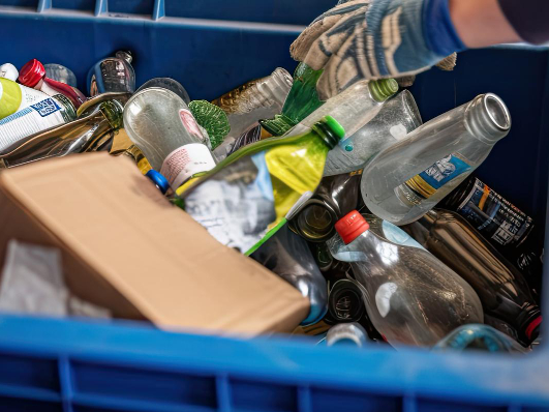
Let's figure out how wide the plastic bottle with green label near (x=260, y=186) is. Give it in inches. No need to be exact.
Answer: 3 inches
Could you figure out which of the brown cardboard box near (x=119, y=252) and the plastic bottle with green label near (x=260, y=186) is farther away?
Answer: The plastic bottle with green label
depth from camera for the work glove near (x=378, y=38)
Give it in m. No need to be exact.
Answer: 1.22 metres
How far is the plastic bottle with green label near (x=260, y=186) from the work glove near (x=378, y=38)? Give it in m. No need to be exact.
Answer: 0.20 metres
